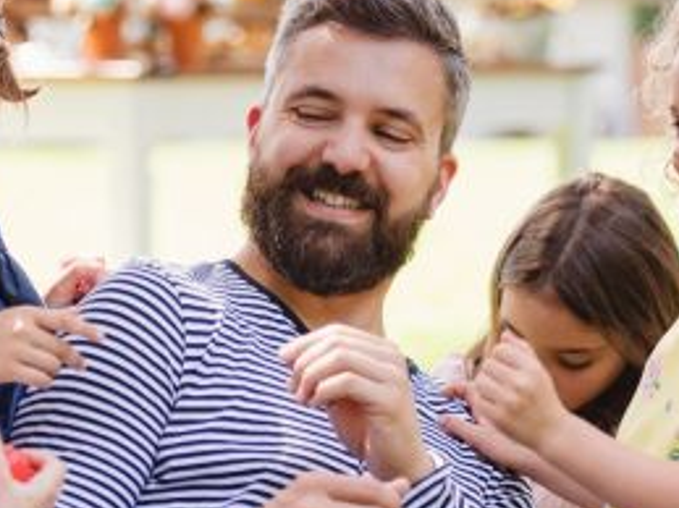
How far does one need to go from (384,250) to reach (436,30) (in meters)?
0.35

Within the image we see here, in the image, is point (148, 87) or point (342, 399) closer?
point (342, 399)

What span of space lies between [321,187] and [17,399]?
0.54 metres

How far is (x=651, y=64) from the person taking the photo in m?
2.56

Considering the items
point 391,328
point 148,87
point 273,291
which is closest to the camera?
point 273,291

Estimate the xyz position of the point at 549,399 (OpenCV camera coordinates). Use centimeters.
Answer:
(26, 18, 211)

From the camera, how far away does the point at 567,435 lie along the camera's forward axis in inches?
82.9

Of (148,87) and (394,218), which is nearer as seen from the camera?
(394,218)

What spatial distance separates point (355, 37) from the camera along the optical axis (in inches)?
97.3

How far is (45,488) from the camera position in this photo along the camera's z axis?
73.3 inches

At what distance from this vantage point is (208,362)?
2.26 m

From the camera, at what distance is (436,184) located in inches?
102

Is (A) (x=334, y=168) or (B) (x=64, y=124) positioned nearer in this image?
(A) (x=334, y=168)

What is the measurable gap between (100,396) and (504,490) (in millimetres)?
671

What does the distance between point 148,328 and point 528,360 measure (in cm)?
51

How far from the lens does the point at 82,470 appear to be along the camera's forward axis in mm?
2131

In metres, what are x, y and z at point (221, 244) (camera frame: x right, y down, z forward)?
(-0.79, -0.06, 11.16)

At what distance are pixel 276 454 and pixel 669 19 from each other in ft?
2.90

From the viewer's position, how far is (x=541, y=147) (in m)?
21.5

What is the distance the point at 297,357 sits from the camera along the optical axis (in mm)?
2053

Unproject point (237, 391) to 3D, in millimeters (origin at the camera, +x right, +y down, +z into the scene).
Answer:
(-138, 186, 2241)

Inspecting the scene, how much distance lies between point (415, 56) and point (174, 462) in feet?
2.37

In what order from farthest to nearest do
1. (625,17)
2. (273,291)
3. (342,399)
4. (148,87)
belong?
(625,17)
(148,87)
(273,291)
(342,399)
